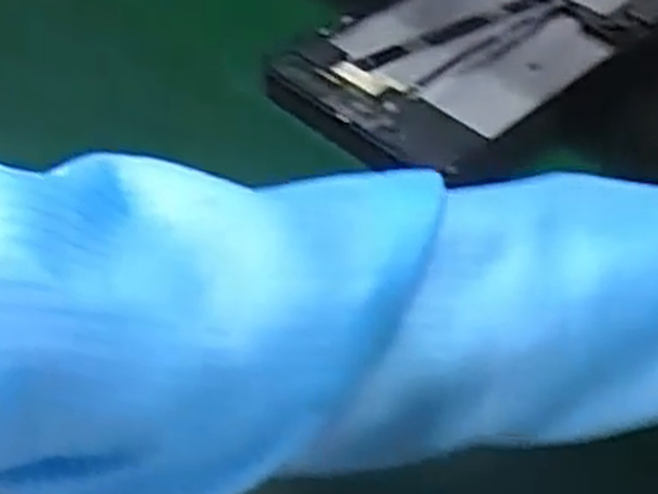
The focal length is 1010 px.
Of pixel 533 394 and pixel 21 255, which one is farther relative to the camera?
pixel 533 394

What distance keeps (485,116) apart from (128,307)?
0.375 metres

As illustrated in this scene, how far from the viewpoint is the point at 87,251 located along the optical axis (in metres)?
0.250

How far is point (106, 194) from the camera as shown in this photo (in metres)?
0.273

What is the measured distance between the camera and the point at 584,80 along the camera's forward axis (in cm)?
60.0

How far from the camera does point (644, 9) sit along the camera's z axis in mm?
649

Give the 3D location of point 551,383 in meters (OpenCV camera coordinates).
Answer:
(0.070, 0.043, 0.318)

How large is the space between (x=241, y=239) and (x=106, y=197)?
3.8cm

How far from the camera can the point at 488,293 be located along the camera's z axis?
1.007 feet

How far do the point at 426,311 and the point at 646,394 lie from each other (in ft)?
0.289

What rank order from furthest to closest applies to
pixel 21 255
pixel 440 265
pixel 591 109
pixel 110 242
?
1. pixel 591 109
2. pixel 440 265
3. pixel 110 242
4. pixel 21 255

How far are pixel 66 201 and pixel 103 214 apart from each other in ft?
0.036

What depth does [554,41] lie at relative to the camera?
634mm

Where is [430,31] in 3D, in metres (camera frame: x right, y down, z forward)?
(0.064, -0.135, 0.634)

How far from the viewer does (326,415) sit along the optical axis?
28.4 centimetres

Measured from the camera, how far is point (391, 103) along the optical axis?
0.584 metres

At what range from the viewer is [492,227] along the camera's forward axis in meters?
0.316

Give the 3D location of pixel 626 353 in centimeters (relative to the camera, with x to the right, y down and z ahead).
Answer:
(9.5, 3.4, 32.4)

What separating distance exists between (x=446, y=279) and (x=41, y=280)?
0.124 meters

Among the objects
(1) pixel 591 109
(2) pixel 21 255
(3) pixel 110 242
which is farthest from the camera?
(1) pixel 591 109

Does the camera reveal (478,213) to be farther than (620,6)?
No

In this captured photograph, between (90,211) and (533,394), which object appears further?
(533,394)

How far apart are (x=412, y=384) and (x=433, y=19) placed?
0.395 meters
